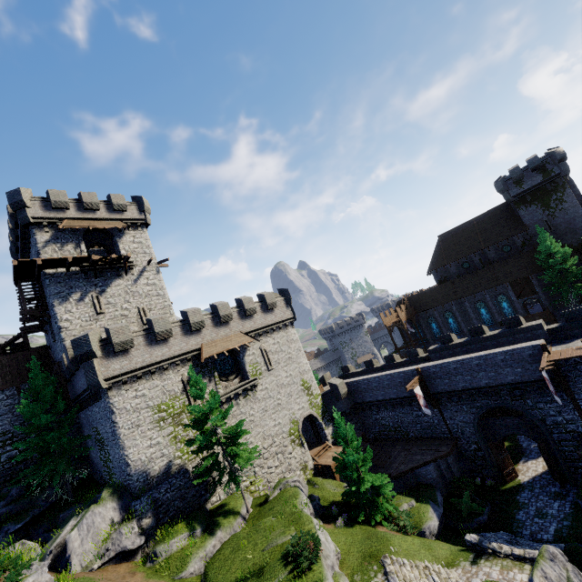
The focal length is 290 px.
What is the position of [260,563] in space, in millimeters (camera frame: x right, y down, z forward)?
(-1618, 14463, 15453)

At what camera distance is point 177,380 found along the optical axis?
77.6 feet

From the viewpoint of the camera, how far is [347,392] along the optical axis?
33375 mm

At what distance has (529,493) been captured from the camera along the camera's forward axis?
22.8 m

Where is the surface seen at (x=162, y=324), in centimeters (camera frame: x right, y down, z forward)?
(-1044, 269, 2361)

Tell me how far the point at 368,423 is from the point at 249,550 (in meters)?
20.7

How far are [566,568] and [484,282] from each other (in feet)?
125

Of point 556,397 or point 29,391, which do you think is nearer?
point 556,397

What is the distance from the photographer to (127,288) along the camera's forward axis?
2903cm

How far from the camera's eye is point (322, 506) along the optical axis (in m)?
21.6

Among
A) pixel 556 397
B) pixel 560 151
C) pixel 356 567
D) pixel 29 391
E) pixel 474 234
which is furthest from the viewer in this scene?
pixel 474 234

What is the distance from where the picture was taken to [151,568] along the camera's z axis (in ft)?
53.6

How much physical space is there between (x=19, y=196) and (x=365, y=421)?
1606 inches

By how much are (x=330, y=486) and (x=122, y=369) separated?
1989cm

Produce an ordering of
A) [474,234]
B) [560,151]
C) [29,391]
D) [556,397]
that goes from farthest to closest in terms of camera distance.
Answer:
[474,234] → [560,151] → [29,391] → [556,397]

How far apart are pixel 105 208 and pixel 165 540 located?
1144 inches

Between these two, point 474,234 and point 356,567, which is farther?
point 474,234

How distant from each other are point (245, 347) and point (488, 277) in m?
39.1

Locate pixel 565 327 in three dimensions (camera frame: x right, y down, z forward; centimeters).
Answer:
(2207, 296, 2342)

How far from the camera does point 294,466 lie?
26797mm

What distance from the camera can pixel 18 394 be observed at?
88.1 ft

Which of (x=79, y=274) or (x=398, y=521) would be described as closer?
(x=398, y=521)

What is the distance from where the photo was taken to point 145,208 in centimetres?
3247
